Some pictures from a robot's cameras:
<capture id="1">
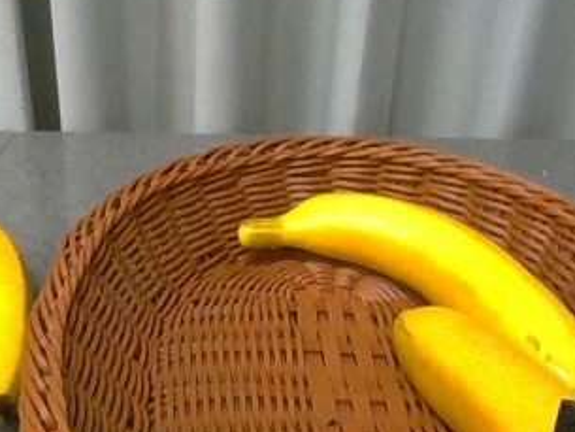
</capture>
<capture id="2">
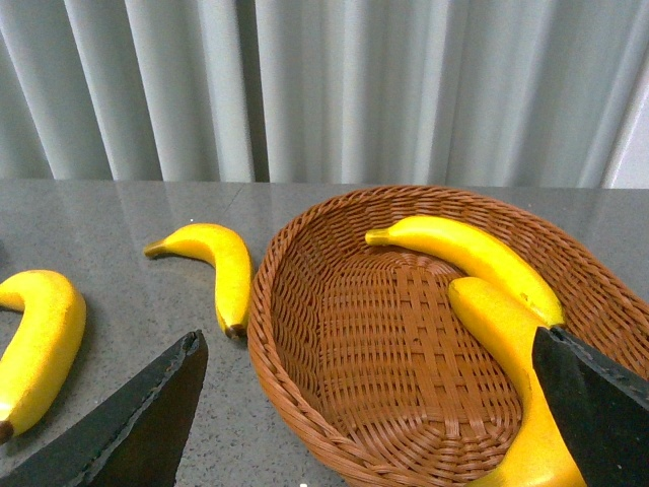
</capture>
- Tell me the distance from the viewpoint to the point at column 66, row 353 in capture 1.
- Roughly 26 cm.
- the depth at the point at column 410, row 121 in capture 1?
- That's 69 cm.
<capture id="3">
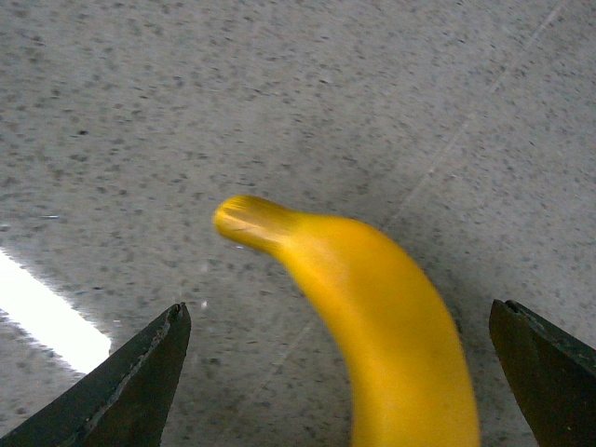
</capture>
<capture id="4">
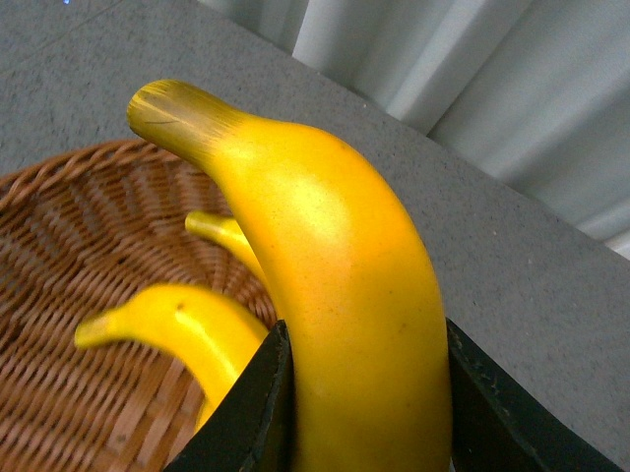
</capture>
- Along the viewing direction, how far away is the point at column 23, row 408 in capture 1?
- 23 cm from the camera.
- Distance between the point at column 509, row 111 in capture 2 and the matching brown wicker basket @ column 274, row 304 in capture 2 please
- Approximately 50 cm.
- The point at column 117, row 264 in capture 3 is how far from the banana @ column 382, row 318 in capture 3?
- Close to 9 cm.
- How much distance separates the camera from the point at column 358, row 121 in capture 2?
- Around 60 cm.
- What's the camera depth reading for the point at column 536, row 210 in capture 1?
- Roughly 40 cm from the viewpoint.
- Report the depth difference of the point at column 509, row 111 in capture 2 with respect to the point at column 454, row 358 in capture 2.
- The point at column 509, row 111 in capture 2 sits 29 cm further back.
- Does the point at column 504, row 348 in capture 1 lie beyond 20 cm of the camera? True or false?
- true
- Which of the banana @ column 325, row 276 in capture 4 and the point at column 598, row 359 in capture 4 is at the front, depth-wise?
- Closer: the banana @ column 325, row 276 in capture 4
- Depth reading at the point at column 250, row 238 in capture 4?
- Roughly 9 cm from the viewpoint.
